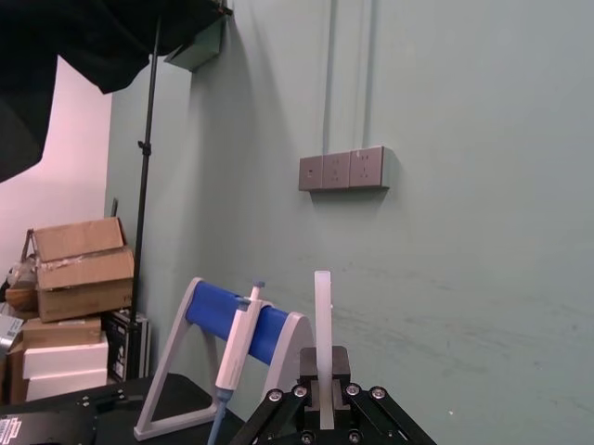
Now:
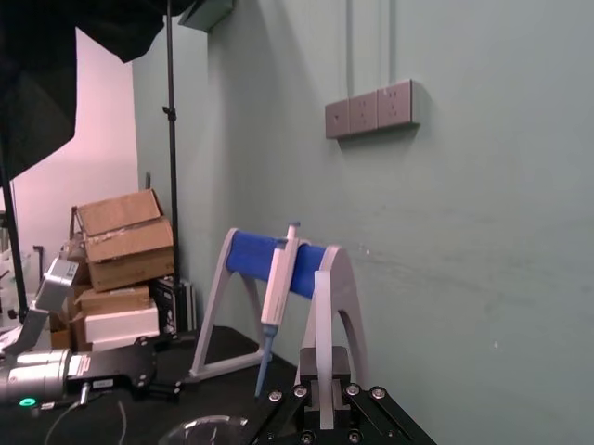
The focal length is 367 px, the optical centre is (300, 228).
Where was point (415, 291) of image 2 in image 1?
[375, 351]
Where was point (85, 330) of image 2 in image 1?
[24, 364]
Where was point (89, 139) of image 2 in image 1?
[57, 160]
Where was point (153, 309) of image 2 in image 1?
[104, 344]
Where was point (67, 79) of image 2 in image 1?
[41, 103]
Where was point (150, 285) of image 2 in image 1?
[104, 317]
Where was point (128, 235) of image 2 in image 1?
[86, 264]
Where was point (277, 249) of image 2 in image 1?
[238, 311]
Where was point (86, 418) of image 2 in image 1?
out of view
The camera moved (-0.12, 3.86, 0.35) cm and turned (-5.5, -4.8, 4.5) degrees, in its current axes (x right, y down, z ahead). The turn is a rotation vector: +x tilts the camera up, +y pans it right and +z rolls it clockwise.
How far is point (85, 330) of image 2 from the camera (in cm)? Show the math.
In image 1: (24, 364)
Lens distortion: small
Without the rotation = (24, 364) rotated by (5.5, 4.8, -4.5) degrees = (86, 337)
Parallax in y = 337 − 330 = 7 px, too small to triangulate
Depth ≈ 160.7 cm
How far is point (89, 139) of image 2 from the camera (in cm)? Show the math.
In image 1: (57, 160)
Lens distortion: small
Without the rotation = (57, 160) rotated by (5.5, 4.8, -4.5) degrees = (89, 145)
Parallax in y = 145 − 139 = 6 px, too small to triangulate
Depth ≈ 226.0 cm
